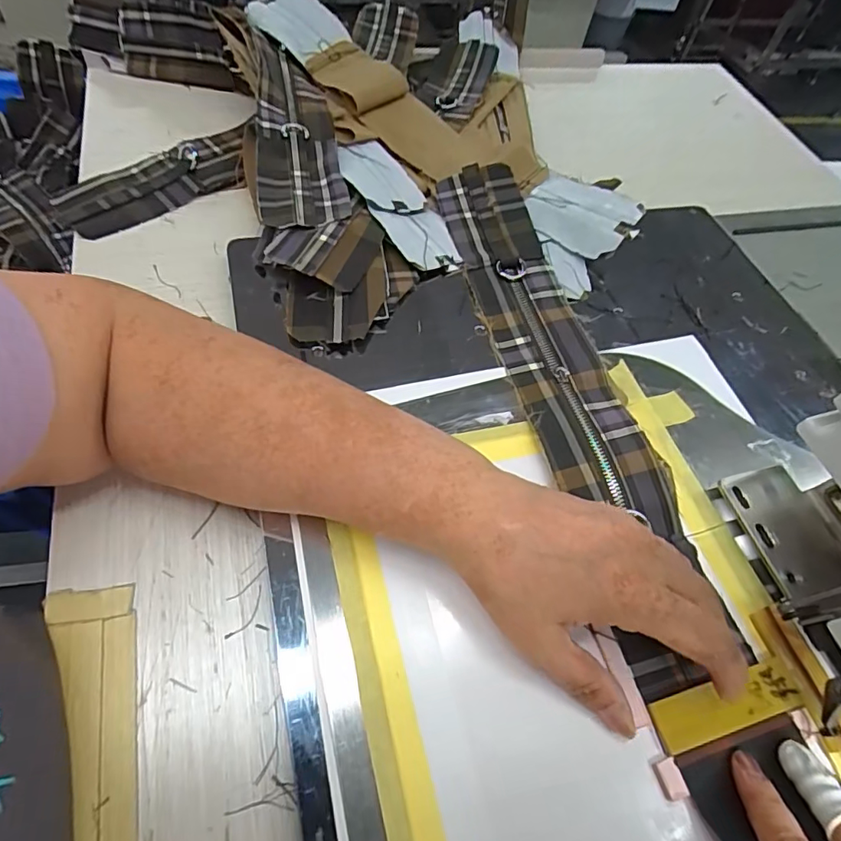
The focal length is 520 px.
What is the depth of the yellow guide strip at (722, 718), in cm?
26.0
